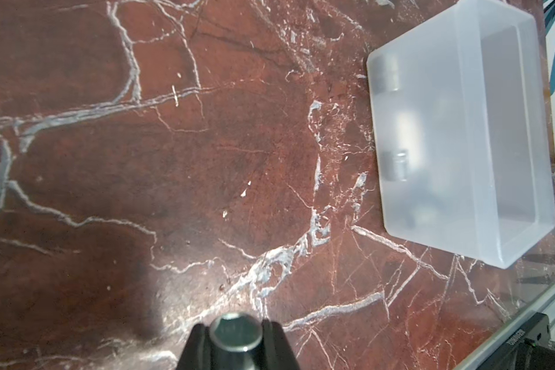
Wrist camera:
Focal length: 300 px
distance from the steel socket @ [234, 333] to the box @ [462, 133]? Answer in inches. roughly 6.6 in
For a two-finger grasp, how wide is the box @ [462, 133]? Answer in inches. Maybe 4.9 in.
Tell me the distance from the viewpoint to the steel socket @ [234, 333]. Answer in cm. I'd say 8.4 cm.
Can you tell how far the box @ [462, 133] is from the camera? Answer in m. 0.169 m from the camera.
